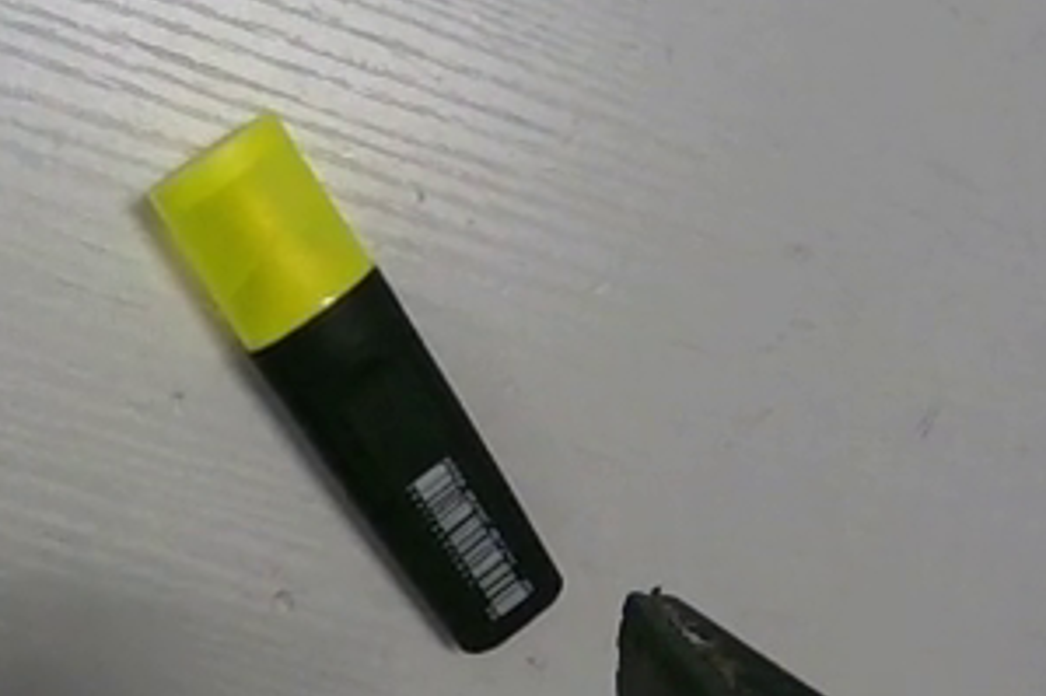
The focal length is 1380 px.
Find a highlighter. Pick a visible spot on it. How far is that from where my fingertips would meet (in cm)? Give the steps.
Where the fingertips would meet: at (270, 619), depth ≈ 14.9 cm
Highlighter: at (288, 274), depth ≈ 23.3 cm
Ahead = object depth − fingertip depth = 23.3 − 14.9 = 8.4 cm
Right of the fingertips ≈ 0.0 cm
Down from the fingertips ≈ -4.9 cm
Total distance = √(ahead² + right² + down²) = √(8.4² + 0.0² + (-4.9)²) = 9.7 cm
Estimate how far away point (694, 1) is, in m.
0.261
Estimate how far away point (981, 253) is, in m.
0.286
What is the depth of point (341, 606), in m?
0.259
